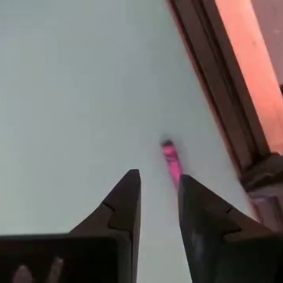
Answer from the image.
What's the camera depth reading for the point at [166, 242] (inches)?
The camera is 8.4 inches from the point at [166, 242].
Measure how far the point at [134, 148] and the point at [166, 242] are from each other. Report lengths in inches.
Around 3.4 inches, point to point.
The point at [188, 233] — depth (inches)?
Roughly 3.5 inches from the viewpoint.
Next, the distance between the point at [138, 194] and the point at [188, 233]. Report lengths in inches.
Straight line: 0.9 inches.
